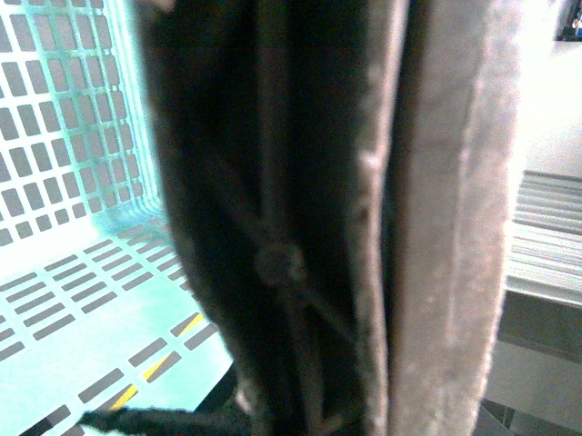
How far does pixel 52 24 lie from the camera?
0.786 feet

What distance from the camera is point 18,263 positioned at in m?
0.27

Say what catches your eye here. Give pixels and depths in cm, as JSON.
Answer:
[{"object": "slotted basket wall", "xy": [64, 117], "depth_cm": 26.3}]

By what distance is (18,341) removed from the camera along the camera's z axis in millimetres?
218

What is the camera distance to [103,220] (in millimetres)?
311

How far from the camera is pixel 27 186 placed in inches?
10.34

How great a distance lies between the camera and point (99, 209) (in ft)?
1.01

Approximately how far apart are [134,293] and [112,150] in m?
0.13

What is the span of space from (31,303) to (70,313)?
3.2cm

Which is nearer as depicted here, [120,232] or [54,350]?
[54,350]

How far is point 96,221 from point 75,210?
20 millimetres

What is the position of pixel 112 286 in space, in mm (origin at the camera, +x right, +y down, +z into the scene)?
(-128, 46, 258)

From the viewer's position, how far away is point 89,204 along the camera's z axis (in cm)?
30.0

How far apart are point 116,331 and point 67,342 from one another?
28 mm

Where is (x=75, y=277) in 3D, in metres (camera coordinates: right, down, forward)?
(-0.158, 0.040, 0.266)

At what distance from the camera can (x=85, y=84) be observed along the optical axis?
0.875 feet
